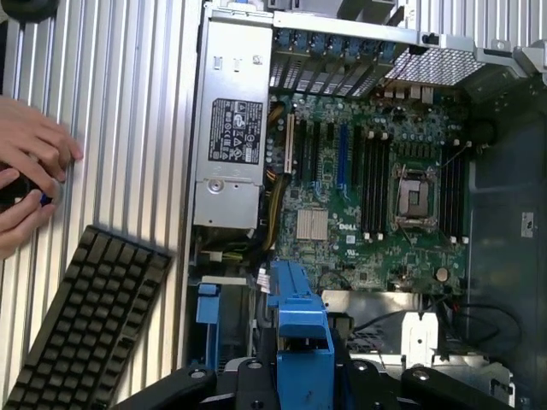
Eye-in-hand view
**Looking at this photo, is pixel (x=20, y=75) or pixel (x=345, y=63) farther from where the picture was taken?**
That would be pixel (x=20, y=75).

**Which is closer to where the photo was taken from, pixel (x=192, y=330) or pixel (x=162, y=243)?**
That would be pixel (x=192, y=330).

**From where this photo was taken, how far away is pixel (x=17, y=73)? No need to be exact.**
About 47 cm.

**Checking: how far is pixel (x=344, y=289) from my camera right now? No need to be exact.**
49 cm.

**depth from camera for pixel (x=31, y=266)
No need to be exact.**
That's 46 cm.

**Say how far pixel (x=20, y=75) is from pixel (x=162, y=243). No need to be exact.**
Roughly 31 cm in a straight line.

